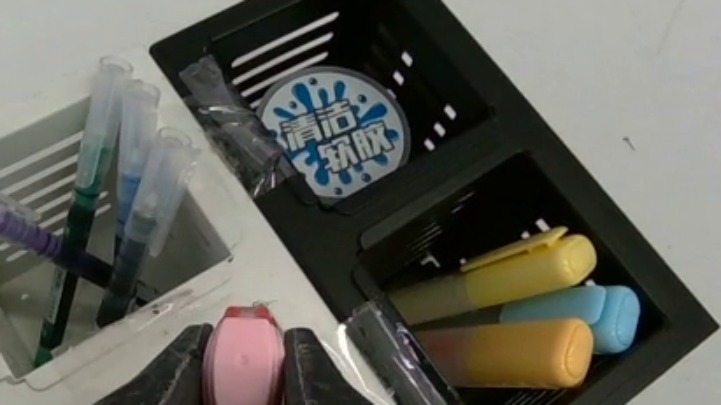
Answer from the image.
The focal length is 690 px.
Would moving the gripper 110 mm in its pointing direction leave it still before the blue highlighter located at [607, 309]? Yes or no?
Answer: No.
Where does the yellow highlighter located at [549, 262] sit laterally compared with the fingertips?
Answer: 96 mm right.
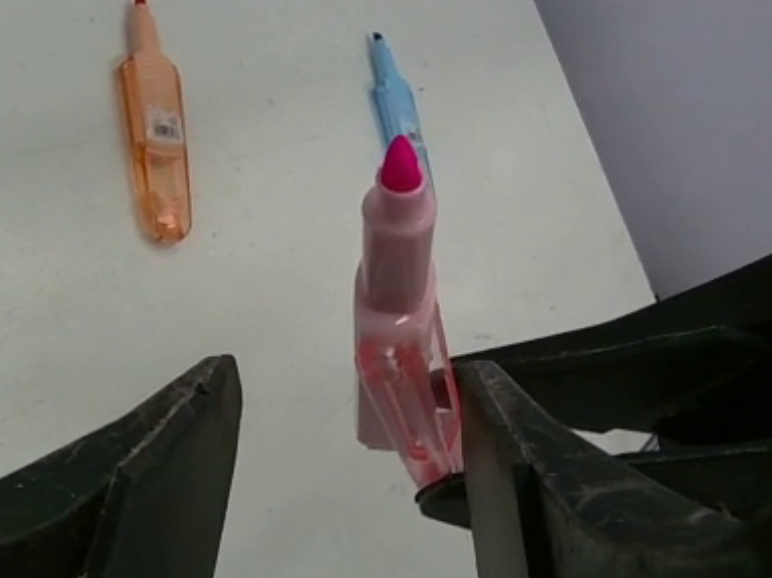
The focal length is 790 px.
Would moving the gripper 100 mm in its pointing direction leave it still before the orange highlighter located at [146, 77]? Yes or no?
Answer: Yes.
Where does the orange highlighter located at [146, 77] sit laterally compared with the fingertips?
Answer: 98 mm left.
